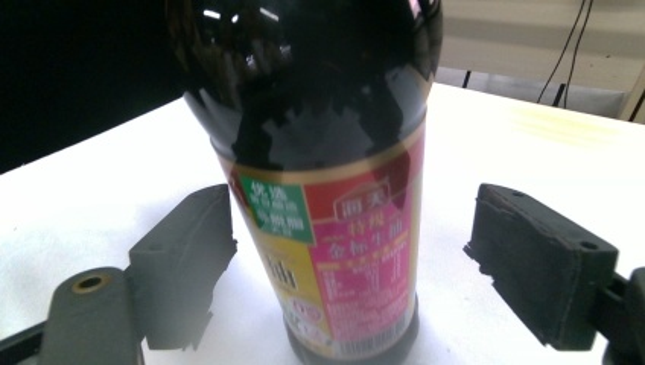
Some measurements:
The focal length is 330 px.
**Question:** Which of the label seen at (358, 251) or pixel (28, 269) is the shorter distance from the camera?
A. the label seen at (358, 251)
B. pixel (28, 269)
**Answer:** A

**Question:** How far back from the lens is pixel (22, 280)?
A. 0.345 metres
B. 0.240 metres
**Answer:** B

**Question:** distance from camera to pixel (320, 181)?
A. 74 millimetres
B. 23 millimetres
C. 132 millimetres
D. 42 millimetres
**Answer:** A

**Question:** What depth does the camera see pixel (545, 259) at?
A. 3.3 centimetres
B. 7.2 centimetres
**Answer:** B

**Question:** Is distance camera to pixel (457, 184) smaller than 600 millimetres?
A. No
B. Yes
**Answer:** B

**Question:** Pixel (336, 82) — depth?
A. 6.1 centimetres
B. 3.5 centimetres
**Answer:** A

